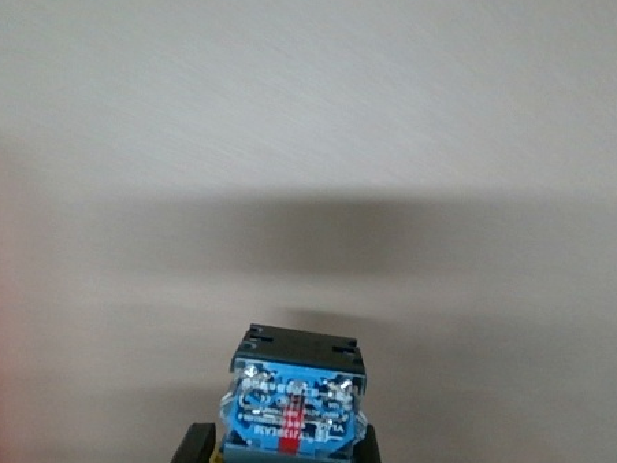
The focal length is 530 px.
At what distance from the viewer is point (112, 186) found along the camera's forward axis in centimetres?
19.5

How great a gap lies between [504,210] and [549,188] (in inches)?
0.70

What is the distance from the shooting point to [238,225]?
7.71 inches

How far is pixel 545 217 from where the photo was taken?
0.630 ft

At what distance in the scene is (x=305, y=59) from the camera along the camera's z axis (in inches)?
7.41

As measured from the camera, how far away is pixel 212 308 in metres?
0.200

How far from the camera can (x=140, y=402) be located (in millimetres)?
205

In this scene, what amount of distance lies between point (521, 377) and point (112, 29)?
0.646 ft

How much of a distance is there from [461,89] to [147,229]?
124mm

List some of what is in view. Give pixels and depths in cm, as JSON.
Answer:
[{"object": "red button", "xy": [289, 418], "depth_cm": 13.2}]

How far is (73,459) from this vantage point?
208 millimetres

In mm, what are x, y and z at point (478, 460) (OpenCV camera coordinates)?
(67, 90, 203)

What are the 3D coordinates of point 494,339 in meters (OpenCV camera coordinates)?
(0.070, 0.041, 0.198)

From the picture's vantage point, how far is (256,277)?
19.8 centimetres

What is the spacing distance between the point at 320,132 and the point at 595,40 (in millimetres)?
100
